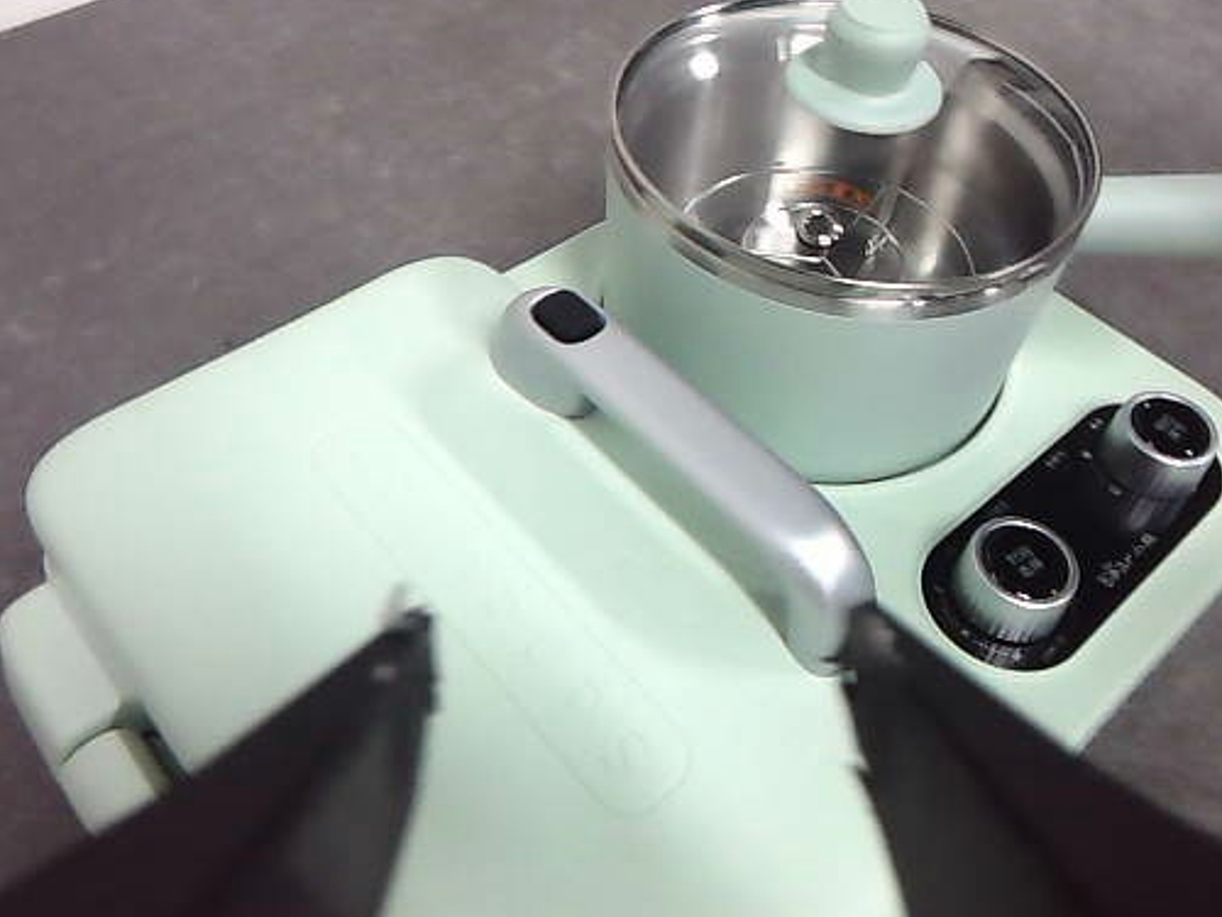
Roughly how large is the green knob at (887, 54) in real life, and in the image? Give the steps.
True span ≈ 4.2 cm
Edge pixels: (834, 123), (925, 8)
Span in pixels = √((925 - 834)² + (123 - 8)²) = 147 px
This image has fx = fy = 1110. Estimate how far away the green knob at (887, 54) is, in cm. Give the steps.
Depth = focal length × true span / span in pixels = 1110 × 4.2 / 147 = 31.7 cm
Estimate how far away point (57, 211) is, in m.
0.524
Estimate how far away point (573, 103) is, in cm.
60.6
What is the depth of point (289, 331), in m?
0.364
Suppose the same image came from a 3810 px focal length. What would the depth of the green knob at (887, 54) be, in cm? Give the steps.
Depth = focal length × true span / span in pixels = 3810 × 4.2 / 147 = 108.9 cm
